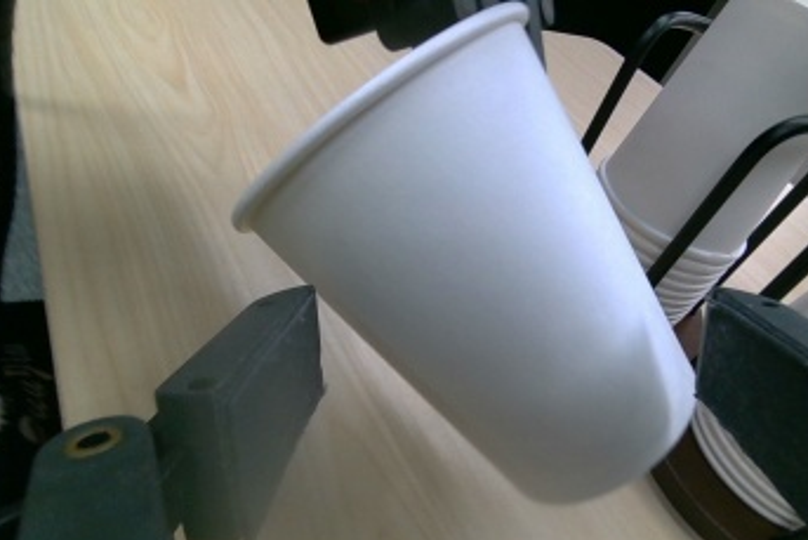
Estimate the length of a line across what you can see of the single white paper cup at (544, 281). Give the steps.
Actual span ≈ 8.1 cm
Edges: (356, 92), (684, 421)
Apparent span = √((684 - 356)² + (421 - 92)²) = 465 px
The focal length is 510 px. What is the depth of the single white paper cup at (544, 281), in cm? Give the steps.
Depth = focal length × actual span / apparent span = 510 × 8.1 / 465 = 8.9 cm
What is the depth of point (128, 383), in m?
0.159
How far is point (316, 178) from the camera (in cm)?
8.5
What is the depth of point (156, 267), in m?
0.192
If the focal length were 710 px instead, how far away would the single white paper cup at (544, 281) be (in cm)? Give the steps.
Depth = focal length × actual span / apparent span = 710 × 8.1 / 465 = 12.4 cm
